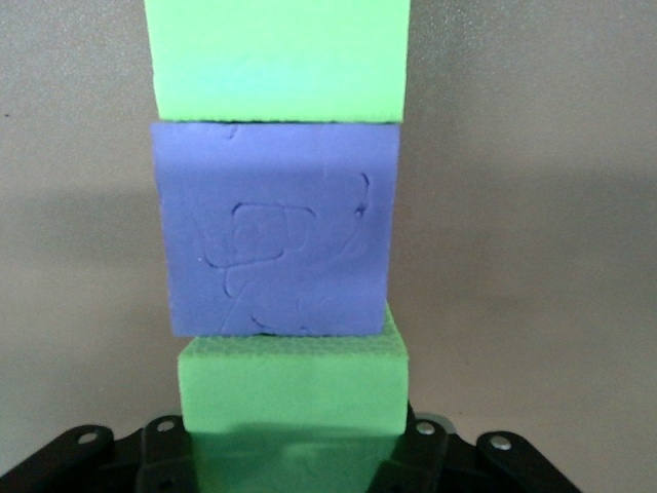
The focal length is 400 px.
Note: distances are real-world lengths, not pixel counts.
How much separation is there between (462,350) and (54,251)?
0.18 meters

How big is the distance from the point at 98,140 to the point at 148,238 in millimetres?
43

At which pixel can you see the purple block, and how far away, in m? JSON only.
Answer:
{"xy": [277, 236], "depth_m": 0.100}

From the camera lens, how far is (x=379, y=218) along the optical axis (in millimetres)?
99

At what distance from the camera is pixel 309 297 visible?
10.6 centimetres

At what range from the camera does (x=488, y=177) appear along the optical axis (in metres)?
0.16

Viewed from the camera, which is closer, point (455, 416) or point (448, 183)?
point (448, 183)

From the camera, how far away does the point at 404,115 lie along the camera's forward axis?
15.0 centimetres

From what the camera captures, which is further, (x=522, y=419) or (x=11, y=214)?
(x=522, y=419)

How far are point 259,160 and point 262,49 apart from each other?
0.02m

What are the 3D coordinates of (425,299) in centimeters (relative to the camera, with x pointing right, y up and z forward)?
(4.1, -2.1, 17.3)

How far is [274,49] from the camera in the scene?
0.09m

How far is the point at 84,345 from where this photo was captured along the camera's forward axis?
7.27 inches

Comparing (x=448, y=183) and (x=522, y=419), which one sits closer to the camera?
(x=448, y=183)

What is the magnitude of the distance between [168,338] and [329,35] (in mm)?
149

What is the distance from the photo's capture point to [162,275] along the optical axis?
173 mm

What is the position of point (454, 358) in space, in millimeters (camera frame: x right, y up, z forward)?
(56, -49, 181)

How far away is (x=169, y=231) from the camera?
0.10 m
